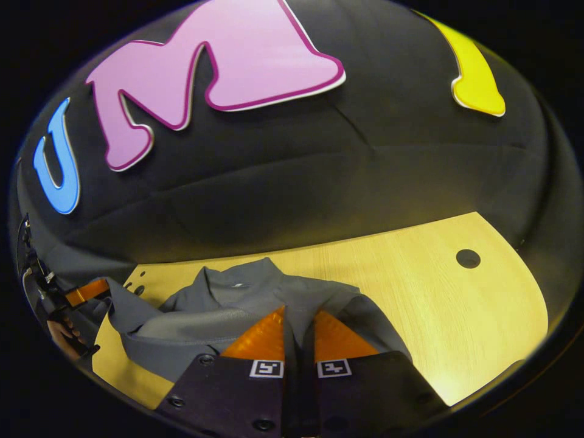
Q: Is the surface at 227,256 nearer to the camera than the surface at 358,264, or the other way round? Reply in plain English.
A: Should be the surface at 358,264.
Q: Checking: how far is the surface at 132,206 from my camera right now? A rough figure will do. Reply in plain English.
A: Roughly 11 inches from the viewpoint.
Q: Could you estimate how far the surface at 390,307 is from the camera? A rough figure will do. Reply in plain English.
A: About 9 inches from the camera.
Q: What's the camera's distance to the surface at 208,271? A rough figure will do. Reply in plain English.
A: Estimated at 16 inches.
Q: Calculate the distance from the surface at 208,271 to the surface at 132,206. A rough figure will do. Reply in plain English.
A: Somewhere around 9 inches.
